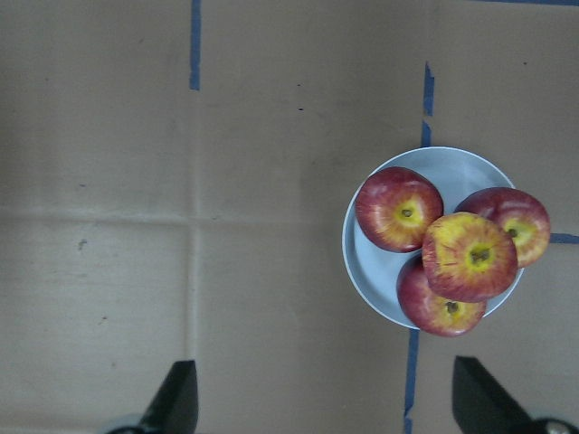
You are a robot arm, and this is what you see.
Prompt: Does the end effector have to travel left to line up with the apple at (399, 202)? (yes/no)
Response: No.

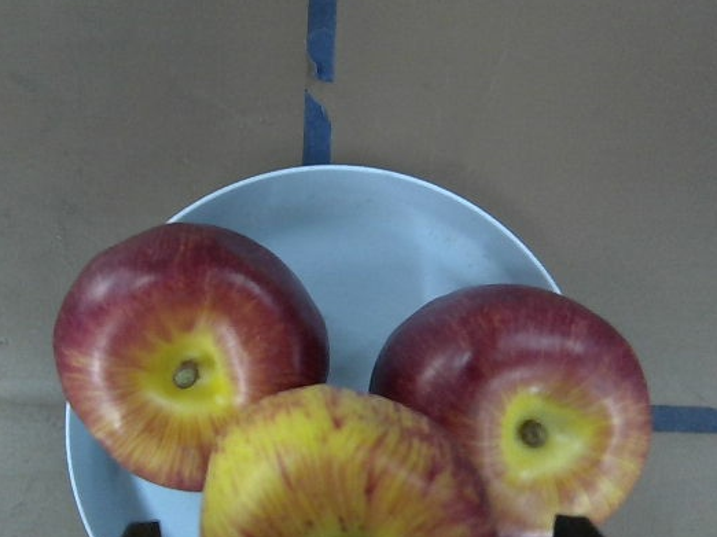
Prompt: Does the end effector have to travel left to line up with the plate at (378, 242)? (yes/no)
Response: No.

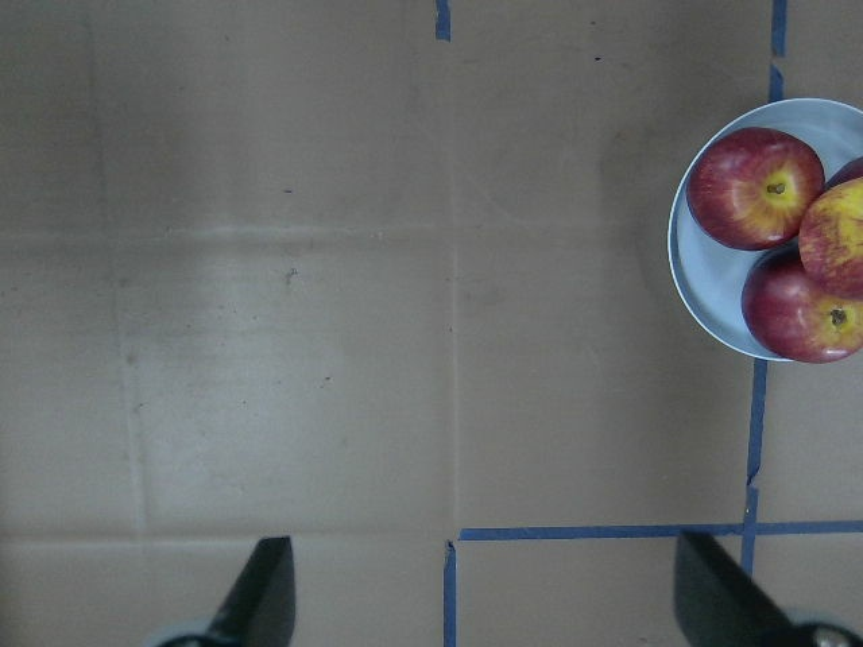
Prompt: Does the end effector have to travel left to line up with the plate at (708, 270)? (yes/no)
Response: No.

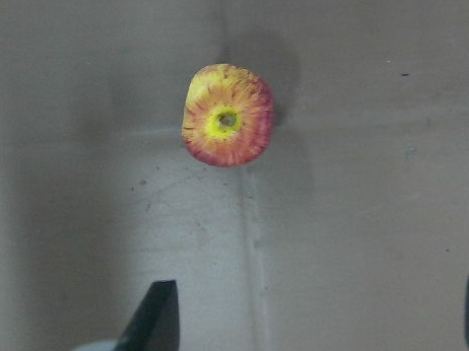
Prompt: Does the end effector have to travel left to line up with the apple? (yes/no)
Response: Yes.

